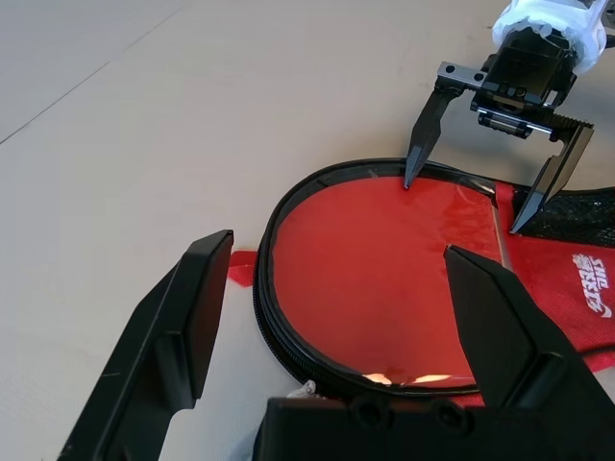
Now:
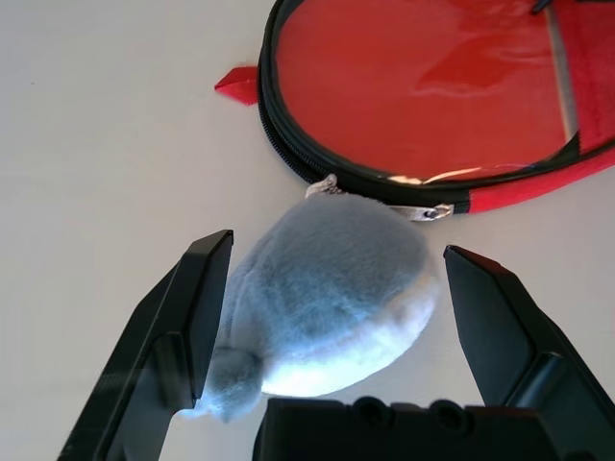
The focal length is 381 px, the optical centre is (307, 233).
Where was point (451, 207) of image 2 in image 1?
hidden
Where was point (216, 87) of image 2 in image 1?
hidden
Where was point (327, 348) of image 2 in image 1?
out of view
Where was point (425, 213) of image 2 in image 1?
hidden
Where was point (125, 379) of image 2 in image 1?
on the gripper
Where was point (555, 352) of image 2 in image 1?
on the gripper
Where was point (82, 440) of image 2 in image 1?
on the gripper
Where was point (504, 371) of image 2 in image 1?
on the gripper
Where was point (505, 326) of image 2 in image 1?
on the gripper
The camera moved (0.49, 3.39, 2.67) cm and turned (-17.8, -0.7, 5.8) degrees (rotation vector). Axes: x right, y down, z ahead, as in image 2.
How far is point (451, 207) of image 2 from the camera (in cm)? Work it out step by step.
Match in image 1: hidden, so can't triangulate
Depth by eye ≈ 18.3 cm
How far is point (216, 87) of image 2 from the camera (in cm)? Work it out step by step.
Match in image 1: hidden, so can't triangulate
Depth by eye ≈ 23.5 cm
